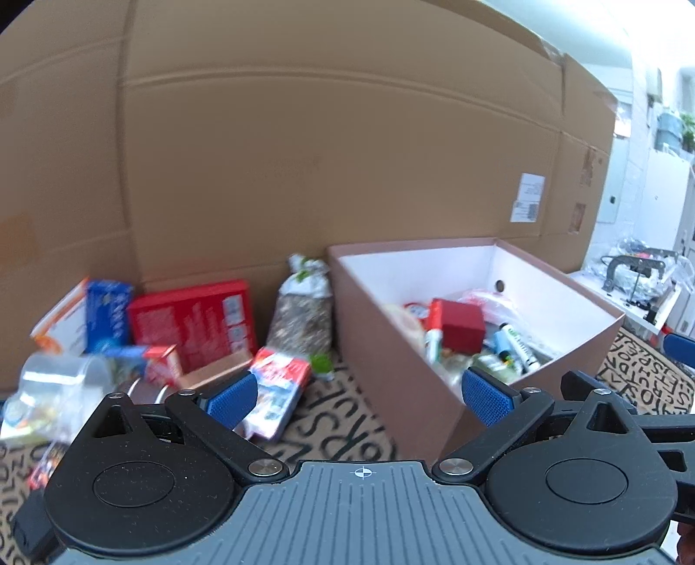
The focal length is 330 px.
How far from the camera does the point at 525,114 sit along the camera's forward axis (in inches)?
16.56

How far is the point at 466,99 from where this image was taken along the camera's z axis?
0.368 m

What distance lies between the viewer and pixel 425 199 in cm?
42.1

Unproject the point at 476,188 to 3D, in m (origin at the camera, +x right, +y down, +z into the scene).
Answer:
(0.173, -0.161, 0.450)

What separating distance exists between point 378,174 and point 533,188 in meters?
0.322

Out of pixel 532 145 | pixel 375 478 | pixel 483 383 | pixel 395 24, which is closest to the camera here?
pixel 375 478

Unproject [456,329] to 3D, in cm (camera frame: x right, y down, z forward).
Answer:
(10.7, 3.8, 35.5)

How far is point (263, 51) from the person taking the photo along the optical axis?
0.817ft

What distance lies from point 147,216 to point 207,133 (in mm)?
108

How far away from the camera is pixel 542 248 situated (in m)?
0.609

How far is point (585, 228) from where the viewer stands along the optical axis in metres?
0.685

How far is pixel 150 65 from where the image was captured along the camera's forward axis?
0.675 ft

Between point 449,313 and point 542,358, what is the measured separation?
0.488ft

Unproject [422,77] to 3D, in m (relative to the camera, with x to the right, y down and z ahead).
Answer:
(0.075, -0.268, 0.330)

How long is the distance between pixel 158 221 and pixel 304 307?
190mm

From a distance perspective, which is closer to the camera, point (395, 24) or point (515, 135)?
point (395, 24)

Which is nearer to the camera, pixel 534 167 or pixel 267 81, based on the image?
pixel 267 81

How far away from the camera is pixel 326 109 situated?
30.9cm

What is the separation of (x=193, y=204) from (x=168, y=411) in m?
0.281

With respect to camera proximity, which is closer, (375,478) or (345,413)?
(375,478)

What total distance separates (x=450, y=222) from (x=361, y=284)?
220mm

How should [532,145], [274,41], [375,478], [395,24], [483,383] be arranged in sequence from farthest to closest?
[532,145] → [395,24] → [274,41] → [483,383] → [375,478]

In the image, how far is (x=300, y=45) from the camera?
0.261 m
